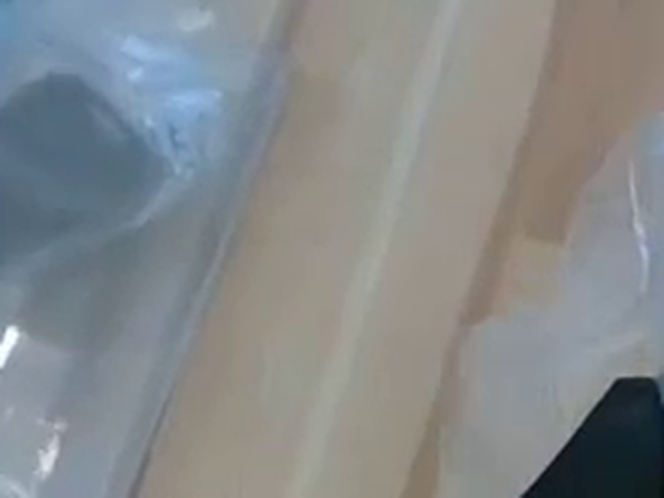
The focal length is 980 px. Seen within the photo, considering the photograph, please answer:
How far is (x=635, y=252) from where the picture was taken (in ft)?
0.83

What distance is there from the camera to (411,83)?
1.065 ft

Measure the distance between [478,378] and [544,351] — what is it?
0.072 ft

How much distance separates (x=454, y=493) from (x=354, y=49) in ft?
0.52

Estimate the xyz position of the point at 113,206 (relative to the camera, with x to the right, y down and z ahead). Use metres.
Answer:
(-0.070, -0.014, 0.347)

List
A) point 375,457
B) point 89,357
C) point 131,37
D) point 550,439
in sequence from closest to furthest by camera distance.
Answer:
point 550,439 → point 375,457 → point 131,37 → point 89,357

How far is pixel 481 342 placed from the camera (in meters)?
0.28

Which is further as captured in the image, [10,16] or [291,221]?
[291,221]

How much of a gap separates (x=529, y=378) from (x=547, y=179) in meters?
0.06

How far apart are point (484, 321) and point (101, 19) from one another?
14.7cm

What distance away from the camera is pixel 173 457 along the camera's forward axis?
1.119ft

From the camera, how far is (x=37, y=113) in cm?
30.6

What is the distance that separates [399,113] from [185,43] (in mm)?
74

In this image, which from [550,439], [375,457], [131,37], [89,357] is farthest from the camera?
[89,357]

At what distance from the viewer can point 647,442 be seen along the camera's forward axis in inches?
3.22

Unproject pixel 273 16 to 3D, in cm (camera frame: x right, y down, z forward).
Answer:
(-2.0, -8.7, 37.8)

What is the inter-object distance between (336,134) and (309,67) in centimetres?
3.3

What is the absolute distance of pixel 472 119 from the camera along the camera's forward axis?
30.4 centimetres

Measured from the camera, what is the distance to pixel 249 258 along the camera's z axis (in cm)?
34.7

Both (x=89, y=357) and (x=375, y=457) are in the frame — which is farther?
(x=89, y=357)

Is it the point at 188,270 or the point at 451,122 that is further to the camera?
the point at 188,270

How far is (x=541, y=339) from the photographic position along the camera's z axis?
0.870 ft

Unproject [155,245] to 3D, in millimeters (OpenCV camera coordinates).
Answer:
(-59, -1, 360)
